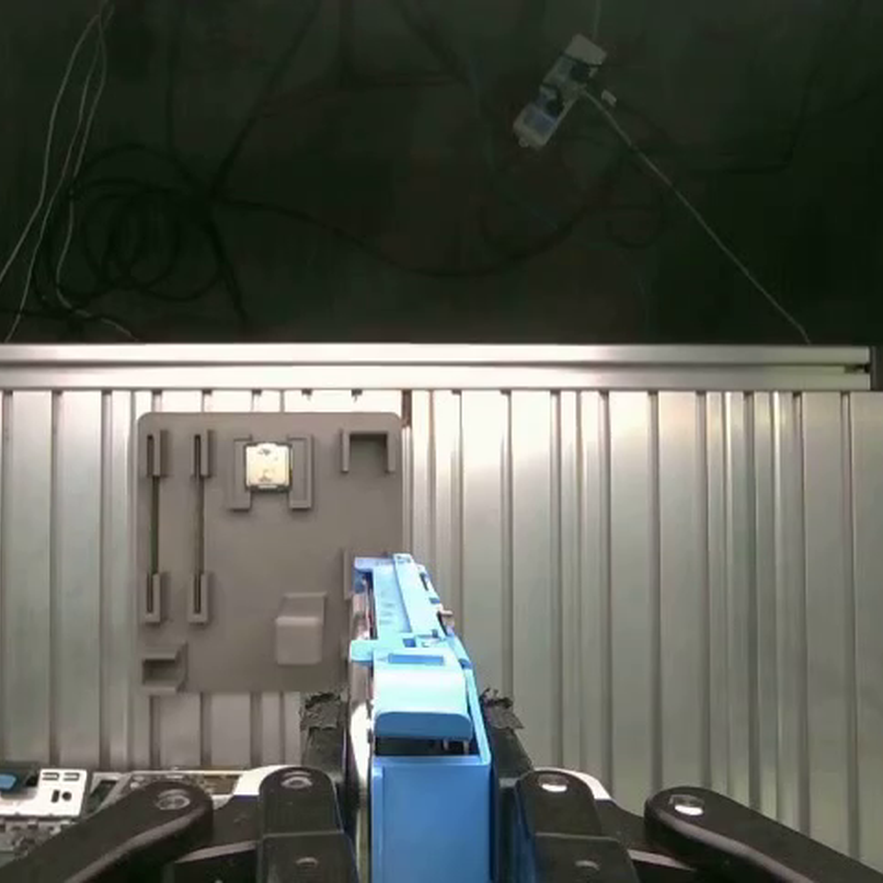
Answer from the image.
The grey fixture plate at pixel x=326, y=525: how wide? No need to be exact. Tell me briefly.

Somewhere near 0.20 m.

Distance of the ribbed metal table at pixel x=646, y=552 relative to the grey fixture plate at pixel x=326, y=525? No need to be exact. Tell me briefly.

Somewhere around 0.26 m.

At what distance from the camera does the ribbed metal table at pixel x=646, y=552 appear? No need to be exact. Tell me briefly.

About 0.58 m.

